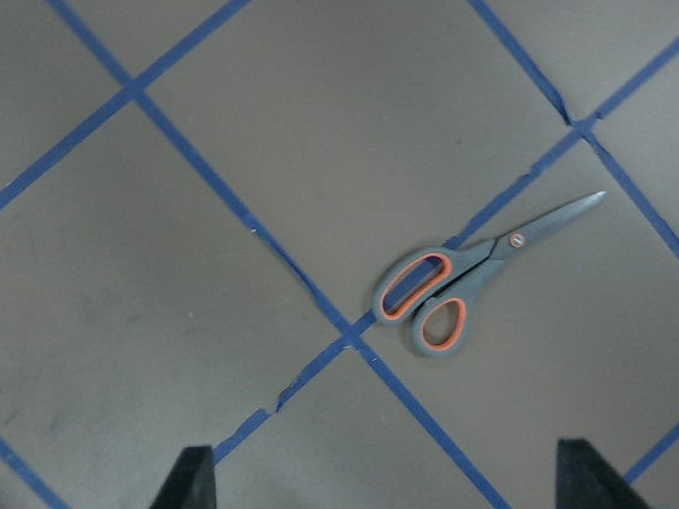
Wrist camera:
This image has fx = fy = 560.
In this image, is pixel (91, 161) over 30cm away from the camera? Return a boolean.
true
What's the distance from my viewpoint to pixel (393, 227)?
42.4cm
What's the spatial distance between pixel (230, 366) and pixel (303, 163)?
16.0cm
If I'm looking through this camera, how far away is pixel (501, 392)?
43.7cm
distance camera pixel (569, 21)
43.1cm
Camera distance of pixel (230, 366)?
41.5cm
